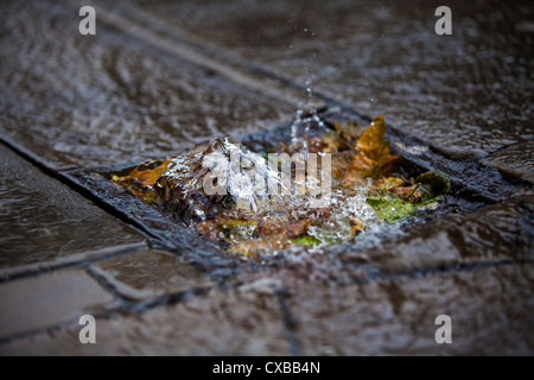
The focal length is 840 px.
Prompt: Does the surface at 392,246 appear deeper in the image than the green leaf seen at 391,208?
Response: no

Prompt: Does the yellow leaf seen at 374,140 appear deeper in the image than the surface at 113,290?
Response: yes

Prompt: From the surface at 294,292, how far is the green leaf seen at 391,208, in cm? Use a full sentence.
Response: The distance of the surface at 294,292 from the green leaf seen at 391,208 is about 22 cm.

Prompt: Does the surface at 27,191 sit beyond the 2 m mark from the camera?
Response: no

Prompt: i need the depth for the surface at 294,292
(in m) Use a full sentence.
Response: Along the camera's viewing axis, the surface at 294,292 is 0.80 m out.

